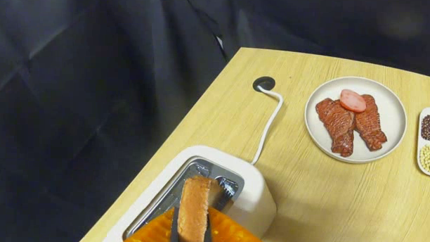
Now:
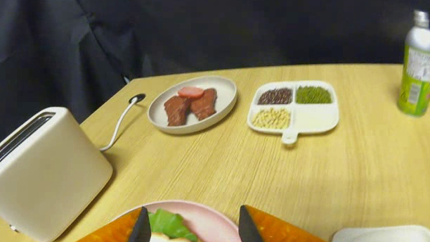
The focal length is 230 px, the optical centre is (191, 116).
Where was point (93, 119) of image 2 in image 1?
[209, 104]
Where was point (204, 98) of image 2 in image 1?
[369, 115]
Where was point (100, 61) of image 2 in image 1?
[188, 18]
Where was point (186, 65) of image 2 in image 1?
[301, 34]
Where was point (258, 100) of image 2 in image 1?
[422, 131]
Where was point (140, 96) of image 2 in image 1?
[268, 82]
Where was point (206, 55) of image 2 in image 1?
[330, 30]
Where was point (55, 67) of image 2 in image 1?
[134, 28]
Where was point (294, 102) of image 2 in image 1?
out of view
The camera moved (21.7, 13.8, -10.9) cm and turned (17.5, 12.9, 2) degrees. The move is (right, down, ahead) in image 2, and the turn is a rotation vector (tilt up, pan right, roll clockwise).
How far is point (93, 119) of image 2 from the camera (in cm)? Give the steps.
Same point in image 1: (209, 104)
Lens distortion: too large to triangulate
Depth ≈ 65.8 cm
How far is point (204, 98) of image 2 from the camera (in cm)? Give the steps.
Same point in image 1: (369, 115)
Lens distortion: too large to triangulate
Depth ≈ 49.4 cm
